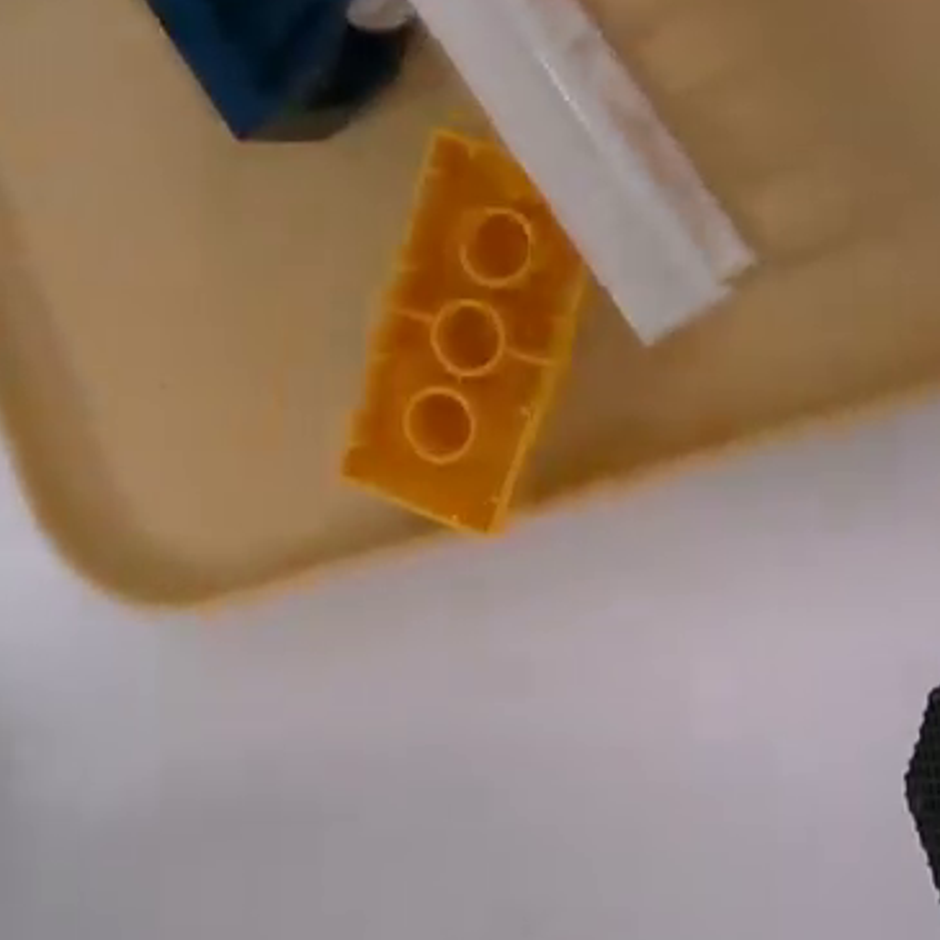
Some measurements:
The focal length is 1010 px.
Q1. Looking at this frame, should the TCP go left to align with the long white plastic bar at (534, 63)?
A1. no

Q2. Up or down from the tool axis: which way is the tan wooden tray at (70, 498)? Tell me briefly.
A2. Move down.

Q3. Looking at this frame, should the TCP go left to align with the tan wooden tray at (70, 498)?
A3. yes

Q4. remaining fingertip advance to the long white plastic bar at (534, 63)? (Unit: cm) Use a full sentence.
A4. Along the tool axis, the long white plastic bar at (534, 63) sits beyond the tool tip by 8.1 centimetres.

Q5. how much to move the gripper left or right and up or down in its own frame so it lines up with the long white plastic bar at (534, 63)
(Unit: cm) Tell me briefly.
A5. You'd move 1.5 centimetres right and 5.0 centimetres up.

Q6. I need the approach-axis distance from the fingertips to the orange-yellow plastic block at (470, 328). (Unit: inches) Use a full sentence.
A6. Counting only the direction the gripper points, the orange-yellow plastic block at (470, 328) is ahead of the jaw tips by 3.6 inches.

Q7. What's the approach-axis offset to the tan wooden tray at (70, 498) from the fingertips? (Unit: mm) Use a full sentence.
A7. The axial distance from the jaws to the tan wooden tray at (70, 498) is 116 millimetres.

